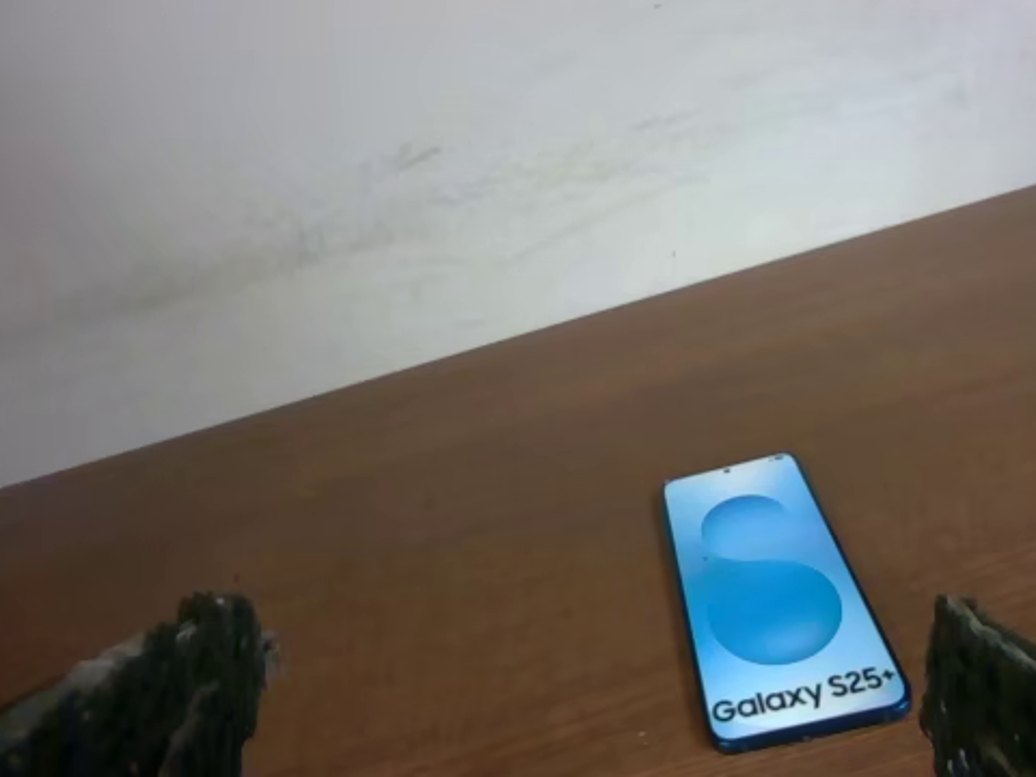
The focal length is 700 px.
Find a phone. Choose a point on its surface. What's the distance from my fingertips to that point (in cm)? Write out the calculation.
Where the fingertips would meet: at (601, 638), depth ≈ 9.5 cm
Phone: at (801, 676), depth ≈ 26.7 cm
Forward = object depth − fingertip depth = 26.7 − 9.5 = 17.2 cm
Right of the fingertips ≈ 7.5 cm
Down from the fingertips ≈ 7.6 cm
Total distance = √(forward² + right² + down²) = √(17.2² + 7.5² + 7.6²) = 20.2 cm
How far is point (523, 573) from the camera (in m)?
0.36
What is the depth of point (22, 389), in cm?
59.7
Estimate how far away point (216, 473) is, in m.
0.55
